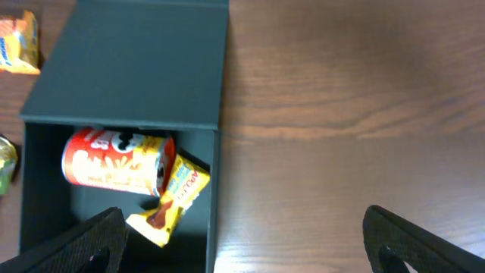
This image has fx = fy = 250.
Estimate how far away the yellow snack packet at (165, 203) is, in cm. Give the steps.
Actual size ~ 10.7 cm
Edge pixels: (143, 235), (194, 164)
Size in pixels = sqrt((194 - 143)**2 + (235 - 164)**2) = 87 px
Distance from the camera = focal length * actual size / size in pixels = 250 * 10.7 / 87 = 30.7 cm
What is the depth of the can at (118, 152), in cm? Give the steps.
Actual size ~ 6.3 cm
Edge pixels: (113, 189), (122, 132)
Size in pixels = sqrt((122 - 113)**2 + (189 - 132)**2) = 58 px
Distance from the camera = focal length * actual size / size in pixels = 250 * 6.3 / 58 = 27.2 cm
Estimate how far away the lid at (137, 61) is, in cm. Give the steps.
Actual size ~ 20.0 cm
Edge pixels: (50, 57), (222, 65)
Size in pixels = sqrt((222 - 50)**2 + (65 - 57)**2) = 172 px
Distance from the camera = focal length * actual size / size in pixels = 250 * 20.0 / 172 = 29.1 cm
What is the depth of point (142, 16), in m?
0.316
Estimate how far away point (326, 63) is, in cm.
33.1
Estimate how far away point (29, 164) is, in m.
0.255
